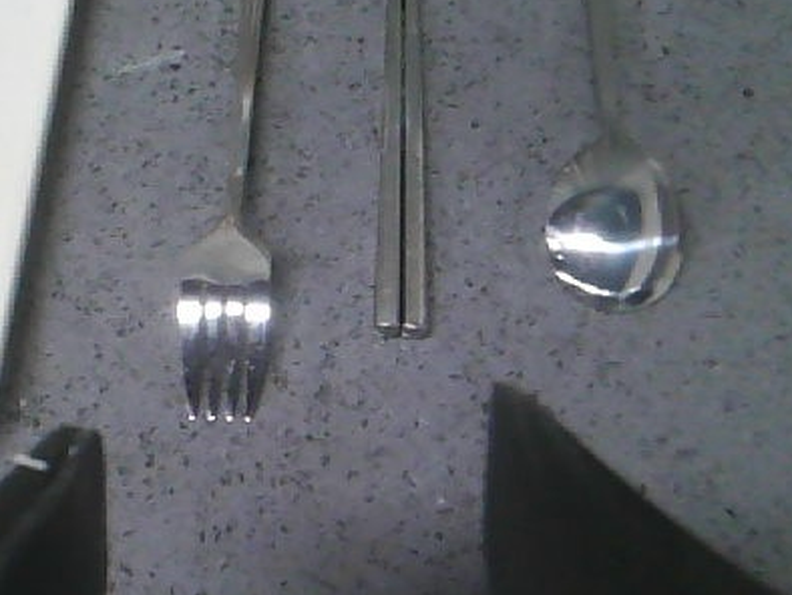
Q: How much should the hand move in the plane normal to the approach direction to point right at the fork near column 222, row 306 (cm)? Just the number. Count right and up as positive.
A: -2.0, -4.4
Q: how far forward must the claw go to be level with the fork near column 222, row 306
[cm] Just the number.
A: 14.4
